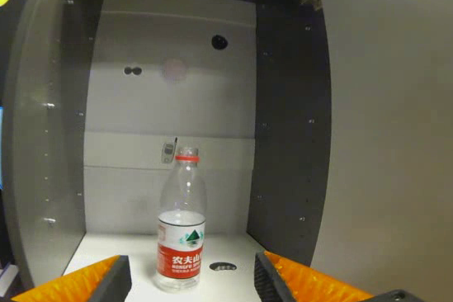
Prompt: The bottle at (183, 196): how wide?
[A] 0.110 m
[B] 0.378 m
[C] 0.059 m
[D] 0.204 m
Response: C

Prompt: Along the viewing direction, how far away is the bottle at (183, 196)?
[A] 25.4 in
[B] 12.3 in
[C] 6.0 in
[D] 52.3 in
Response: B

